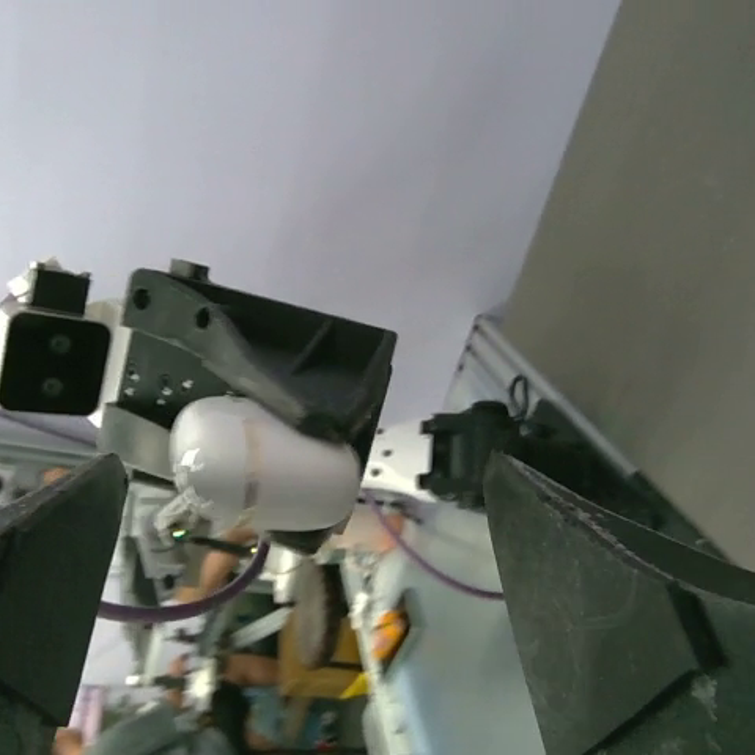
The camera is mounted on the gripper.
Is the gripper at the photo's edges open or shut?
The gripper is open.

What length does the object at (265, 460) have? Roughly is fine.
4 centimeters

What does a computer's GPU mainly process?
Graphics

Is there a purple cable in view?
Yes, there is.

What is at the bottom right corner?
A dark gripper finger

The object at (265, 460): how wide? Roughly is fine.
3 centimeters

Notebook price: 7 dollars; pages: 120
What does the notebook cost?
The notebook costs 7 dollars.

